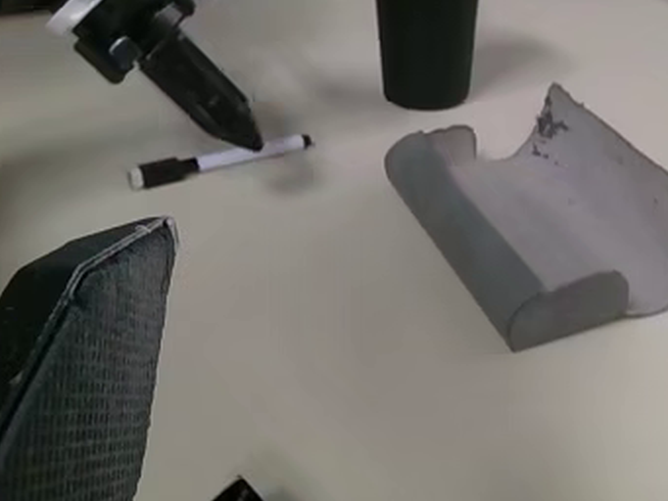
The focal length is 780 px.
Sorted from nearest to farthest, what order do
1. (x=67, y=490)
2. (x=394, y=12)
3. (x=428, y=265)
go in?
1. (x=67, y=490)
2. (x=428, y=265)
3. (x=394, y=12)

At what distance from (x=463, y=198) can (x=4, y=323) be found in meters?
0.302

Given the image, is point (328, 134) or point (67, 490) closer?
point (67, 490)

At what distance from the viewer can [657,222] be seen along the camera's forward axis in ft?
1.122

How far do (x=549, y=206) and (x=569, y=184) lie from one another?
0.064 feet

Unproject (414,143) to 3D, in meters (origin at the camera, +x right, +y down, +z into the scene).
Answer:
(0.043, -0.056, 0.400)

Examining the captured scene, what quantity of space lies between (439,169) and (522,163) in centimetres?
7.7

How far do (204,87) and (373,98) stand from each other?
0.159 m

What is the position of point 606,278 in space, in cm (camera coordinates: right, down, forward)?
(11.0, 1.1, 30.7)

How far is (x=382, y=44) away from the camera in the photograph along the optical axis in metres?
0.490

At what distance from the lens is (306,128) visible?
0.484 metres

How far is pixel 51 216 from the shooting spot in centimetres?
41.5

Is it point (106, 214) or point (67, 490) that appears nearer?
point (67, 490)

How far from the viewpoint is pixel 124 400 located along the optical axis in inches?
3.24

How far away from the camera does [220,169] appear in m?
0.445

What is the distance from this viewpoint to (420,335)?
1.058 feet

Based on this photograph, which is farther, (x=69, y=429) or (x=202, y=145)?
(x=202, y=145)

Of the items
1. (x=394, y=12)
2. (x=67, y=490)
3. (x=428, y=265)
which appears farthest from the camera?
(x=394, y=12)

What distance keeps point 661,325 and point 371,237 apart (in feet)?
0.458

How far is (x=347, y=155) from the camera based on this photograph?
452mm

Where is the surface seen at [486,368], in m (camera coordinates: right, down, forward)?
(0.060, 0.046, 0.305)

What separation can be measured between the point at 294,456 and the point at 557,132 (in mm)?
239

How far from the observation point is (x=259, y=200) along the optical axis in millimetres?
417
